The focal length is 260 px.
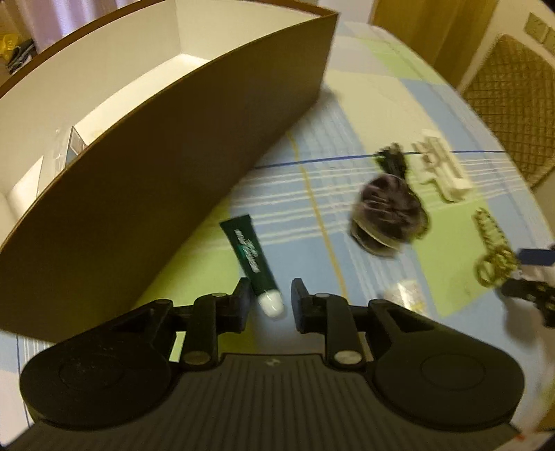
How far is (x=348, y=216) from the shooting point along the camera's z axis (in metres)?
0.208

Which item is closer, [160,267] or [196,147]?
[196,147]

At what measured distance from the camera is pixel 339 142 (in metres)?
0.251

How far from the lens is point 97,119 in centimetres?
24.7

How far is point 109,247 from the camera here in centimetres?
11.0

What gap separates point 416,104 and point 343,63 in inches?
5.25

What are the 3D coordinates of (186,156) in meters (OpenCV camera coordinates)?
(-0.048, -0.035, 0.133)

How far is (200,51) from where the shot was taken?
1.011 ft

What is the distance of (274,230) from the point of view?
197mm

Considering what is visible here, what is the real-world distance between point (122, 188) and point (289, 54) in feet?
0.483

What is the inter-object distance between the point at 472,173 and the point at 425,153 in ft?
0.320

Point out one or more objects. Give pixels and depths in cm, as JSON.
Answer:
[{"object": "green tube", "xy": [253, 256], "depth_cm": 18.2}, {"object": "brown box", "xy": [166, 166], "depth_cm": 12.3}, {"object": "small carton", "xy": [74, 147], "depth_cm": 17.0}]

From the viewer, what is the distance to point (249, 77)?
0.140 m

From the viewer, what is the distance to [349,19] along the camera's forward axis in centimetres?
50.4

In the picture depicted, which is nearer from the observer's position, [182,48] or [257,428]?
[257,428]

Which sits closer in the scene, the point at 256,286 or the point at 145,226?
the point at 145,226

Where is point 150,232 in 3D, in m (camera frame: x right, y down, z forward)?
(-0.072, 0.007, 0.140)

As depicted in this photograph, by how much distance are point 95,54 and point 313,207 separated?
315mm
